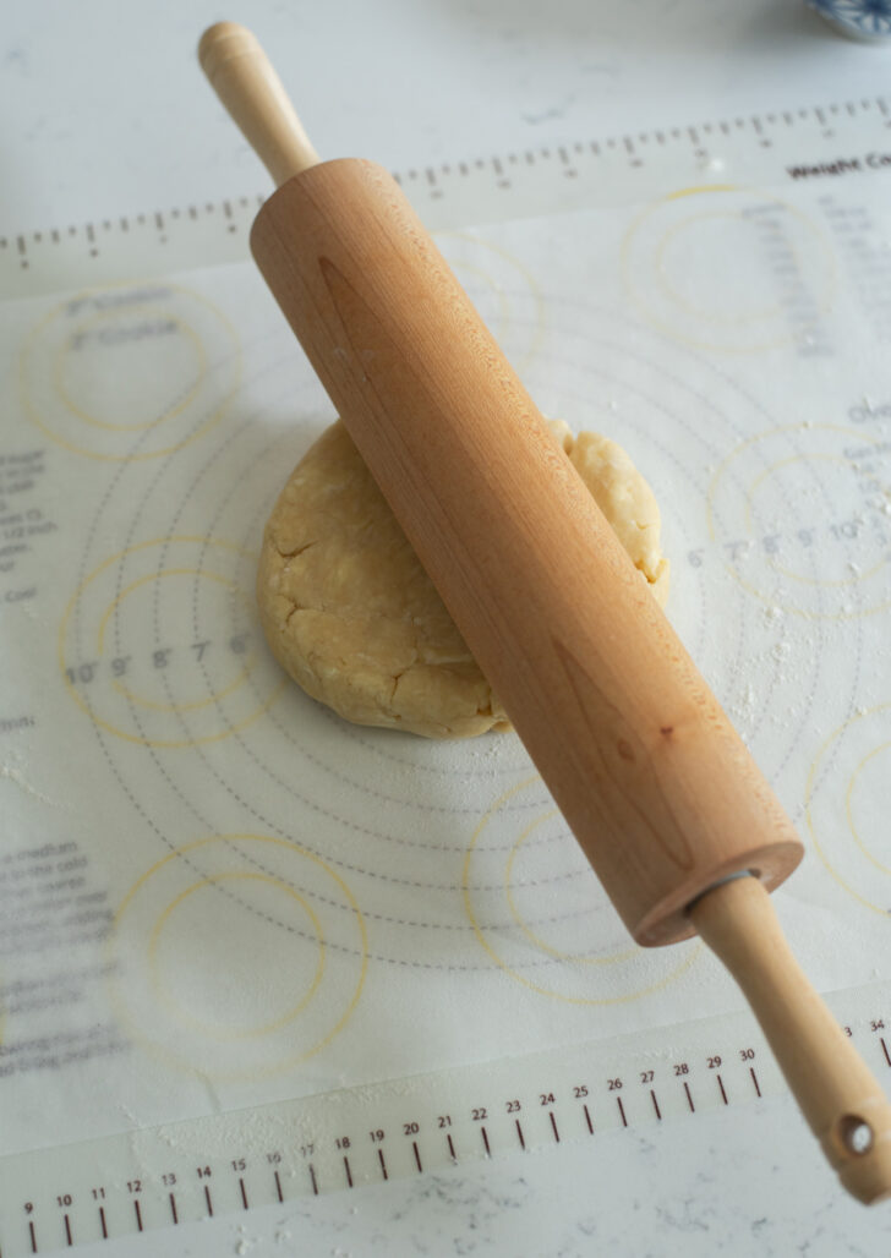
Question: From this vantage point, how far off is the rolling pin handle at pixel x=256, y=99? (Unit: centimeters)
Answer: 59.7

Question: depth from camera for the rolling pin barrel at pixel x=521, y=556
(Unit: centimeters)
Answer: 49.2

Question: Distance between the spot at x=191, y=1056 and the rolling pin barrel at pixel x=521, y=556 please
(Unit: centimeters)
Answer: 19.1

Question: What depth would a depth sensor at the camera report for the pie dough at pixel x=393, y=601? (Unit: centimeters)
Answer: 55.4

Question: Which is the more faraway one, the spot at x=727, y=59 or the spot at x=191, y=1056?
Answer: spot at x=727, y=59

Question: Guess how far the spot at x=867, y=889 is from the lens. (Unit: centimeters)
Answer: 54.0

